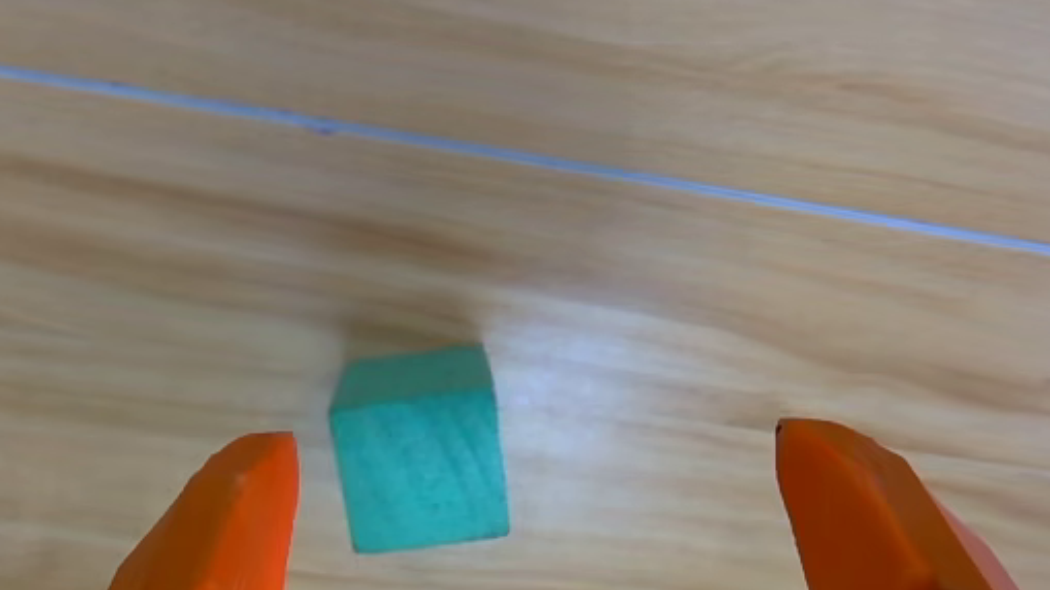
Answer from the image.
Give your best guess for how wide the green cube is. (in centimetres)
Somewhere near 4 cm.
For this image, determine the depth of the green cube. (in centimetres)
Around 20 cm.
